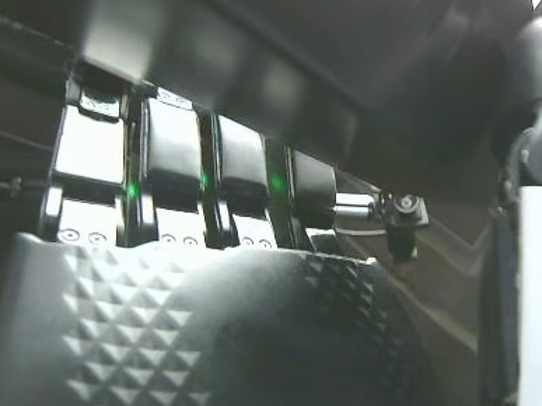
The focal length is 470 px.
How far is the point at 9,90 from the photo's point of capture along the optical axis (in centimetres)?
63.4

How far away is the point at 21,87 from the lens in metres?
0.651

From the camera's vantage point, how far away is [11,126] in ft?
1.997

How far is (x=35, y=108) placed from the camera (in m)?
0.651

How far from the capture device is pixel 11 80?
645 mm

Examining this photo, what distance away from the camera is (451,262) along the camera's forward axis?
1.814 metres
